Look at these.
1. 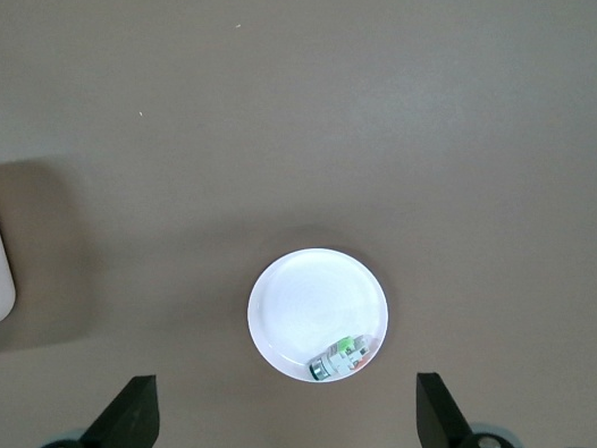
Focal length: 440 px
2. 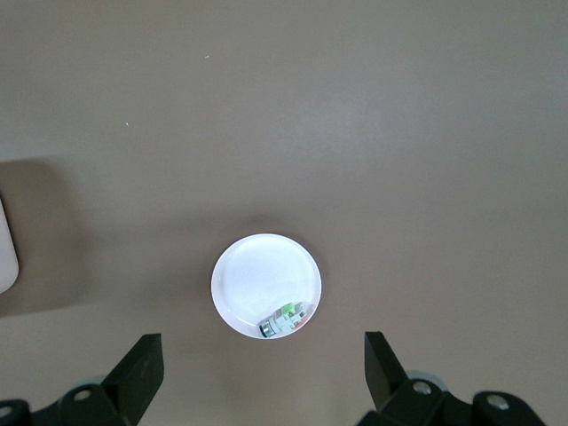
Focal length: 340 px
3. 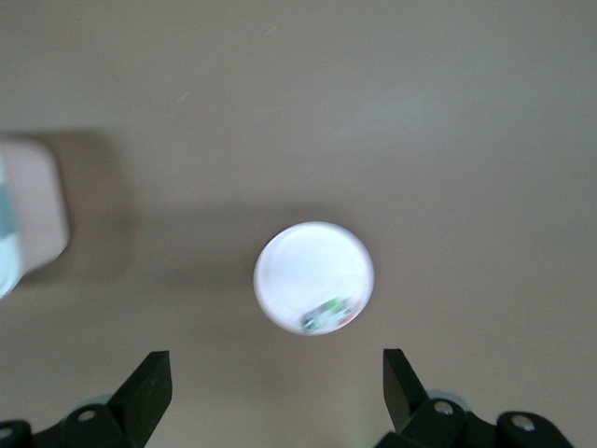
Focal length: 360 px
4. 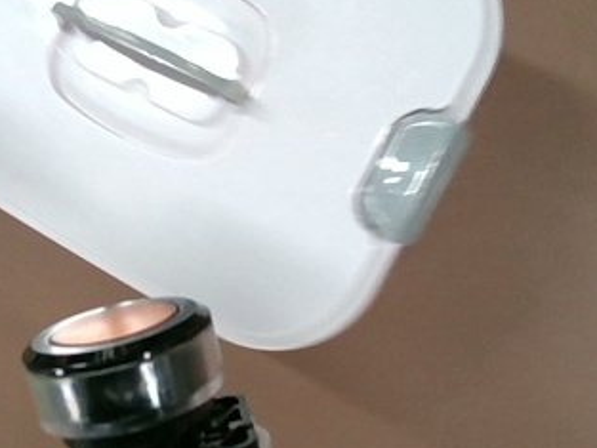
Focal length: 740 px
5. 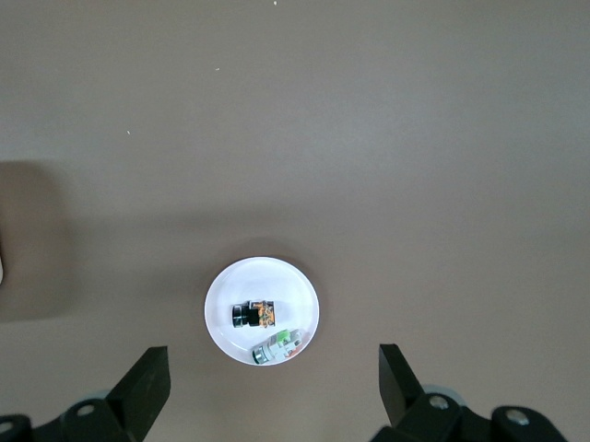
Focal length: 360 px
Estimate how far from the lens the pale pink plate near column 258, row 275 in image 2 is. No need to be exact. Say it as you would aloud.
twenty-three inches

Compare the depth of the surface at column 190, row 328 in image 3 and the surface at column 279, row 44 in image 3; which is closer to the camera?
the surface at column 279, row 44 in image 3

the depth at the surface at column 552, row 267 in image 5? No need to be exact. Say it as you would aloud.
twenty-three inches

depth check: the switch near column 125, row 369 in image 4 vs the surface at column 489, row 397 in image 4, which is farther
the surface at column 489, row 397 in image 4

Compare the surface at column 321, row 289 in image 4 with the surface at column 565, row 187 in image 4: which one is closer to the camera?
the surface at column 321, row 289 in image 4

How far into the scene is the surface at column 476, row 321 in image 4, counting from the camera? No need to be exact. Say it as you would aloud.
twenty inches

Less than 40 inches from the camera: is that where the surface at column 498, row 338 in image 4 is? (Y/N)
Y

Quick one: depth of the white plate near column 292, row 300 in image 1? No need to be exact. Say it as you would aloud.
twenty-three inches

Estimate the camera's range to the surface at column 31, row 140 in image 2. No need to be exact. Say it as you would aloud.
twenty-two inches

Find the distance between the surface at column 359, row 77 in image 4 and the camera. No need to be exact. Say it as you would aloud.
fifteen inches

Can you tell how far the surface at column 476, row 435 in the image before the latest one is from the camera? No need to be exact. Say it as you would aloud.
twenty inches

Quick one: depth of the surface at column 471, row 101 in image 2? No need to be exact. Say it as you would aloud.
twenty-two inches

